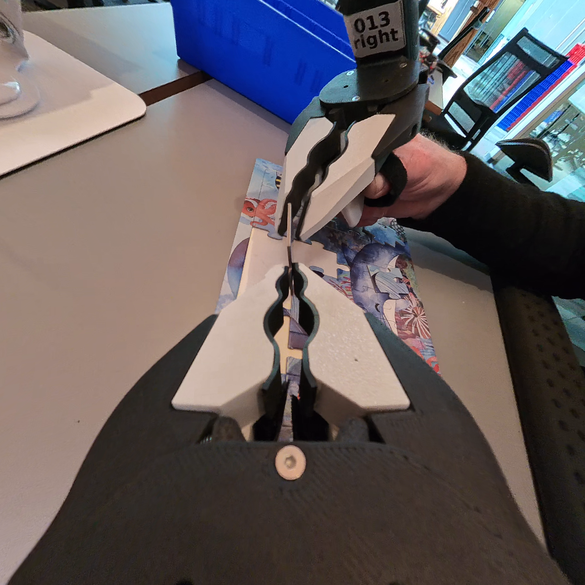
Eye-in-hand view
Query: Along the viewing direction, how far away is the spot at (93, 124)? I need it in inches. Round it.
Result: 9 inches
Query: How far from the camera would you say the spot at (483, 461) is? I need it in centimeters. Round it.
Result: 5 centimeters
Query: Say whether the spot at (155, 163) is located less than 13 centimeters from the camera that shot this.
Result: no
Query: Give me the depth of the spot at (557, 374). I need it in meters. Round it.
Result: 0.27 meters
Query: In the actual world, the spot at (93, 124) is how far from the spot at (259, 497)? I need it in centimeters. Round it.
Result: 32 centimeters
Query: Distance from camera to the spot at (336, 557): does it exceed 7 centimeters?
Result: no
